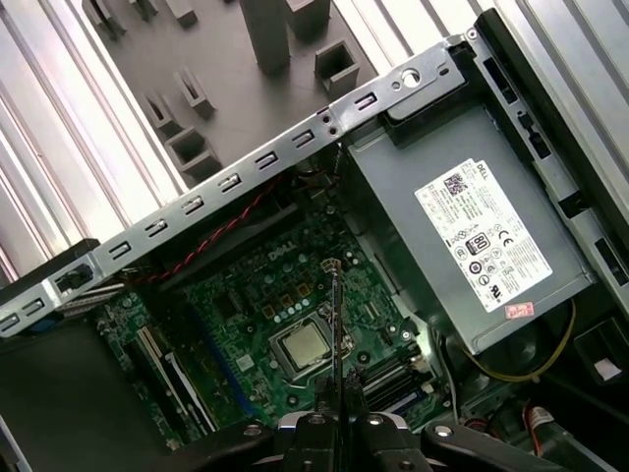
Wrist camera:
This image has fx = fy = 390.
From the lens, the spot at pixel (x=32, y=303) is about 19.7 centimetres away.
Looking through the camera, the spot at pixel (x=600, y=116) is about 36.7 centimetres away.
Given the spot at pixel (x=263, y=185) and the spot at pixel (x=52, y=237), the farther one from the lens is the spot at pixel (x=52, y=237).
Looking at the spot at pixel (x=435, y=395) and the spot at pixel (x=462, y=59), the one further back is the spot at pixel (x=435, y=395).
From the look of it, the spot at pixel (x=605, y=222) is 19.8 centimetres from the camera.
The distance from the spot at pixel (x=462, y=59) to the spot at pixel (x=600, y=116) is 25.7 centimetres.
The estimated distance from the spot at pixel (x=263, y=185) to the spot at pixel (x=435, y=395) is 25.8 centimetres.
